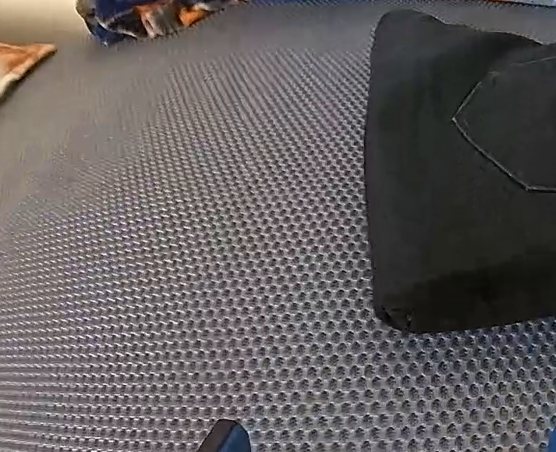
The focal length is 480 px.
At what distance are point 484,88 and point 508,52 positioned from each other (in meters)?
0.044

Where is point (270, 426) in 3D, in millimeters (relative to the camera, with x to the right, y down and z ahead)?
(-5, 75, 174)

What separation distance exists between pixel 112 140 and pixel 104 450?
23.8 centimetres

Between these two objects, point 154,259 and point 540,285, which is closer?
point 540,285

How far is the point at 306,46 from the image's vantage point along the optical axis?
37.8 cm

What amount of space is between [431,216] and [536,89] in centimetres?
11.5

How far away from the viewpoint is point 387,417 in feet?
0.534

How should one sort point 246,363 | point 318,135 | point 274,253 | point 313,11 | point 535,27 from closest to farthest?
point 246,363, point 274,253, point 318,135, point 535,27, point 313,11

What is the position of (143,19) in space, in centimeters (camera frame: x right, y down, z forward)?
(-15.3, -22.1, 47.6)

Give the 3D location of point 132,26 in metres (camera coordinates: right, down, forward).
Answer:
(-0.166, -0.216, 0.483)

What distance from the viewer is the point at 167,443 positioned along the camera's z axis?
0.181 metres

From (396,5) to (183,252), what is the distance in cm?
29.8

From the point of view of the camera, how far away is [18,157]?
400mm

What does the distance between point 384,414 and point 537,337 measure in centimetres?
6.8

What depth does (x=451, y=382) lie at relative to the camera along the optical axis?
6.52 inches

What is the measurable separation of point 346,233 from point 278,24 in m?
0.272

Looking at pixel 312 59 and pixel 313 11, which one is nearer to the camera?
pixel 312 59

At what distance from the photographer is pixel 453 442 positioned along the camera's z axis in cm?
14.9

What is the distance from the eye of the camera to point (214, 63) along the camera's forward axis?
1.306 feet

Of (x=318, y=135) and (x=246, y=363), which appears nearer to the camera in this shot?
(x=246, y=363)

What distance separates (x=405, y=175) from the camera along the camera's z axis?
0.199 meters

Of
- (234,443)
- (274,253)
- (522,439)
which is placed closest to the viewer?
(234,443)

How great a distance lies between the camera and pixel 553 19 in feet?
1.131
